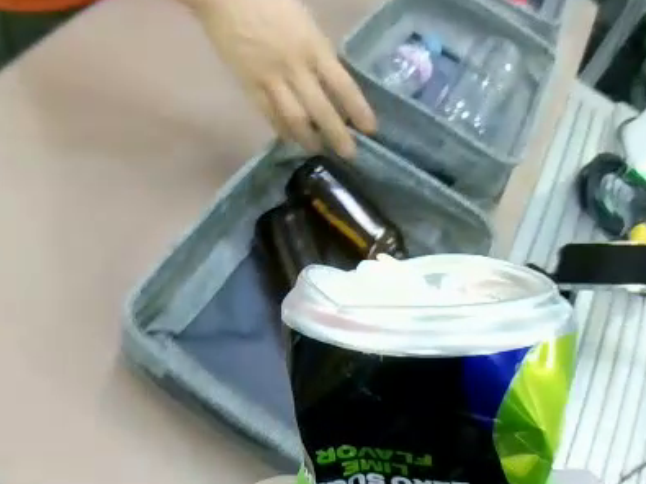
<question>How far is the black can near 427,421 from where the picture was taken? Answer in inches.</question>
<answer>3.8</answer>
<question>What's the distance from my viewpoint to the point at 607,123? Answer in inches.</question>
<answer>41.3</answer>
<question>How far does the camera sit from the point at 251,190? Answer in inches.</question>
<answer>21.3</answer>
